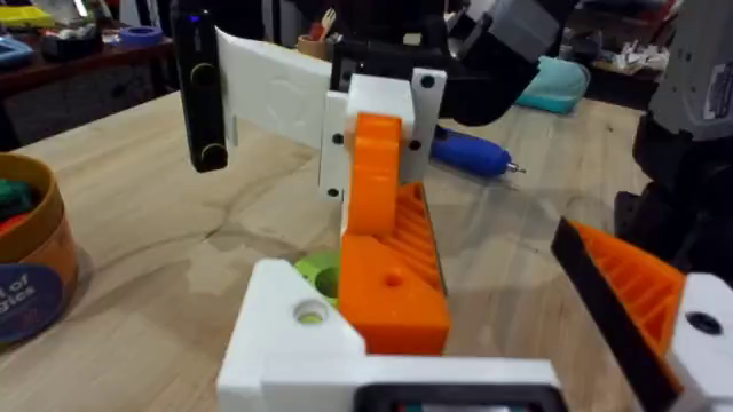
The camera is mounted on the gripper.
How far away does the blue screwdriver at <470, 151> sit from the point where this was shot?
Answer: 52.7cm
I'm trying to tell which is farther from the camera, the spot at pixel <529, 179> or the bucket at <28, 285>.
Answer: The spot at pixel <529, 179>
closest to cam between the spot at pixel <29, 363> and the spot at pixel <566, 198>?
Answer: The spot at pixel <29, 363>
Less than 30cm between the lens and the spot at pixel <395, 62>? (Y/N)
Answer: Y
